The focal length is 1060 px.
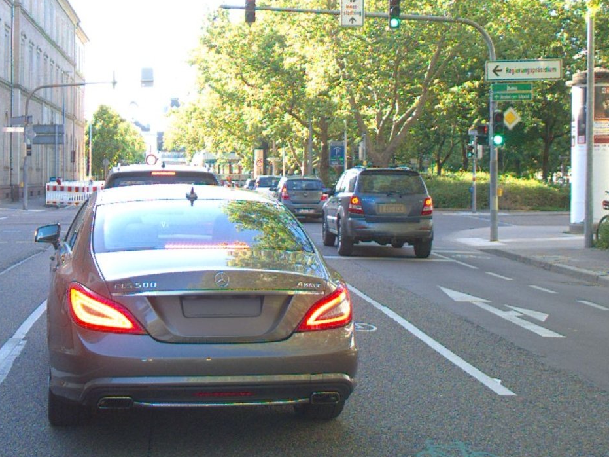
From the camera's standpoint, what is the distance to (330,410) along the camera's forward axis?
6268 mm

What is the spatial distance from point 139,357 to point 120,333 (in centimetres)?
16

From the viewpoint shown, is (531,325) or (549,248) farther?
(549,248)

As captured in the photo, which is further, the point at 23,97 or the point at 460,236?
the point at 23,97

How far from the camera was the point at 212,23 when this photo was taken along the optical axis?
69.6 m

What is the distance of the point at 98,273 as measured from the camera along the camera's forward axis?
5656 mm

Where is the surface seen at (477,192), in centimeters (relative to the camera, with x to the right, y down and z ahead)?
(757, -152, 4765)

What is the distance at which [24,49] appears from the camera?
189 feet

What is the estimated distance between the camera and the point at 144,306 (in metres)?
5.61

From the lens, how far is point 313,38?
4733 centimetres

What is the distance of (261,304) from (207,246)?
1.85 feet

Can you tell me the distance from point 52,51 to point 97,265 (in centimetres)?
6710

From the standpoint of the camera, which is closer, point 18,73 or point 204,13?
point 18,73

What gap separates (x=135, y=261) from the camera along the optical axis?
5710 mm

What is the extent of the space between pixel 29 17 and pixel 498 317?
5113 cm

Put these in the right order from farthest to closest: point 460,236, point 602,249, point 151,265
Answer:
point 460,236
point 602,249
point 151,265

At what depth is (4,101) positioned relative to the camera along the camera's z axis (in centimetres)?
5233

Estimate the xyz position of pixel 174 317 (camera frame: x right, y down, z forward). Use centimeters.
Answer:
(-69, 45, 562)

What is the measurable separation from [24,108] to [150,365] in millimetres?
54319

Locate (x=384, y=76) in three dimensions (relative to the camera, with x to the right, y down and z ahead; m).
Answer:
(3.62, -6.56, 48.12)

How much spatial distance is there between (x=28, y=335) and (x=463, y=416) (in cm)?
481

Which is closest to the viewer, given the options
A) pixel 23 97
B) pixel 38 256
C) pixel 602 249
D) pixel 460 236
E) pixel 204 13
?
pixel 38 256

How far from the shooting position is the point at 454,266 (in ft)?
64.0
